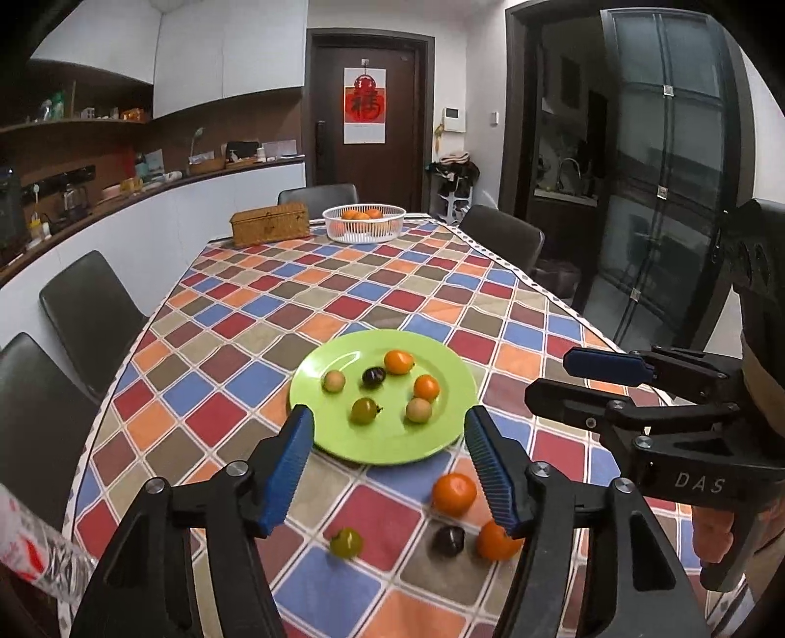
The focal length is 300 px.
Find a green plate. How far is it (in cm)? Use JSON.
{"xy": [391, 439], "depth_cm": 29.6}
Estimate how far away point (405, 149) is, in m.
2.148
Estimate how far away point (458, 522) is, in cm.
22.9
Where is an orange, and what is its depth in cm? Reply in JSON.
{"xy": [454, 492], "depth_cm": 22.5}
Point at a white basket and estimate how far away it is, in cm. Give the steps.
Position in the image: (347, 231)
Edge pixels: (325, 225), (402, 221)
Apparent span = √((402 − 325)² + (225 − 221)²) = 77 px
Actual span ≈ 23.1 cm
Distance from the camera = focal length × actual span ÷ apparent span = 300 × 23.1 ÷ 77 = 90.0 cm
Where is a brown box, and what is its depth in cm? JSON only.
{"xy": [282, 222], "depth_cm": 85.9}
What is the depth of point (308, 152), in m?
1.813
